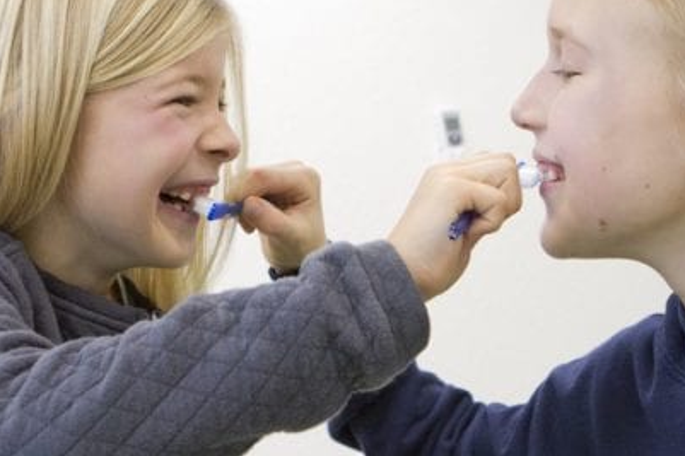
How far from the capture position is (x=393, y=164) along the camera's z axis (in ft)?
7.93

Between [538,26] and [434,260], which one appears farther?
[538,26]

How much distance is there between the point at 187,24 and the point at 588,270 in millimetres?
1713

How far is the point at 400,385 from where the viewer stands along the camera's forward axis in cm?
108

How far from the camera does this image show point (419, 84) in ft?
8.12

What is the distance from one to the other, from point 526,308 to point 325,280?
181 centimetres

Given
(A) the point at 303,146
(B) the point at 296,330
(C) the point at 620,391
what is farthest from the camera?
(A) the point at 303,146

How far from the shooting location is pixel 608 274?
2634 millimetres

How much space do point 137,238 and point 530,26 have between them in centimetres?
175

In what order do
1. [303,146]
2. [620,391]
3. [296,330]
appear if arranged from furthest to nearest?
[303,146], [620,391], [296,330]

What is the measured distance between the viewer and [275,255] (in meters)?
1.11

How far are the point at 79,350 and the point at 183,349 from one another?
0.07 metres

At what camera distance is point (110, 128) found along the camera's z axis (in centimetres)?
99

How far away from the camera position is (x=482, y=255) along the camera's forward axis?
2.47 m

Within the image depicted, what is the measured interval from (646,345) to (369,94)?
148cm

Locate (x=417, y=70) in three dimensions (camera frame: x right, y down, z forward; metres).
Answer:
(0.14, -0.30, 2.48)

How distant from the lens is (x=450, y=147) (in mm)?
2478

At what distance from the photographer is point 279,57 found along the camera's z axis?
2337 millimetres

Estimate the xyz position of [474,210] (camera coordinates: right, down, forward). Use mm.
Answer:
(88, -11, 880)

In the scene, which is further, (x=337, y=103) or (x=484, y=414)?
(x=337, y=103)

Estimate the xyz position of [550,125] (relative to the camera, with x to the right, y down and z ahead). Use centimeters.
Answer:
(15, -8, 97)

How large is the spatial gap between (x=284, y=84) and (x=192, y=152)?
4.38 feet

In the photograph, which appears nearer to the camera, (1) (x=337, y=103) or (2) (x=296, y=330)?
(2) (x=296, y=330)
